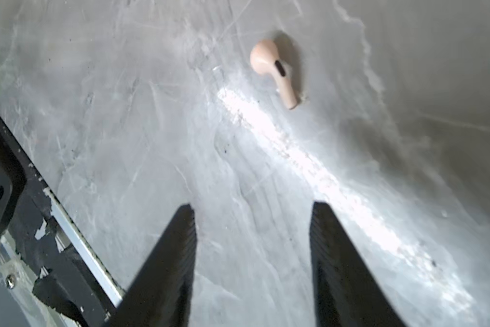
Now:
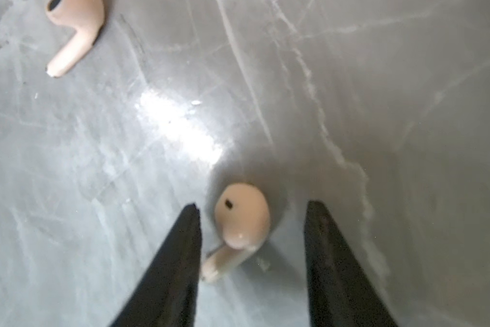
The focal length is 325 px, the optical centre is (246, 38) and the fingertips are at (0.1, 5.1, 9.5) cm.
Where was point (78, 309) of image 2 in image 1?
[189, 141]
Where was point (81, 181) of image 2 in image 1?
[188, 58]
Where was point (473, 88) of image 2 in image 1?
out of view
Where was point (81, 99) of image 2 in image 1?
[187, 7]
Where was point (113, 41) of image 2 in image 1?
out of view
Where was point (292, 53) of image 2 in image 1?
out of view
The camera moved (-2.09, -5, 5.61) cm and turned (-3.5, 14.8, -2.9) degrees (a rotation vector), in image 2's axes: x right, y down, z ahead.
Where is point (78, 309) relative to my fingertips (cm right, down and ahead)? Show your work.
In image 1: (189, 141)
Lens distortion: small
Corrected for the turn = (189, 141) rotated by (3.5, -14.8, 2.9) degrees = (93, 122)
Shift in y = 122 - 309 = -187 px
Pixels from centre = 122 - 38 = 84 px
Depth = (focal length · move down - pixels from centre · move ahead) / shift = (325 · (-5) - 84 · 5.61) / (-187) = (-1625 - 471.24) / (-187) = -2096.24 / (-187) = 11.2 cm
Right of the camera ≈ -5.8 cm
Down from the camera ≈ 8.7 cm
From the fingertips = (right, down, depth) - fingertips = (-5.8, 8.7, 11.2) - (0.1, 5.1, 9.5) = (-5.9, 3.6, 1.7) cm
Would the fingertips close on that exact spot? no
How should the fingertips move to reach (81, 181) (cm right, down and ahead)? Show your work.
In image 1: (188, 58)
Lens distortion: small
Corrected for the turn = (188, 58) rotated by (3.5, -14.8, 2.9) degrees = (95, 33)
Shift in y = 33 - 181 = -148 px
Pixels from centre = 33 - 38 = -5 px
Depth = (focal length · move down - pixels from centre · move ahead) / shift = (325 · (-5) - (-5) · 5.61) / (-148) = (-1625 - (-28.05)) / (-148) = -1596.95 / (-148) = 10.8 cm
Right of the camera ≈ -5.5 cm
Down from the camera ≈ 4.4 cm
From the fingertips = (right, down, depth) - fingertips = (-5.5, 4.4, 10.8) - (0.1, 5.1, 9.5) = (-5.6, -0.7, 1.3) cm
Would the fingertips close on that exact spot? no
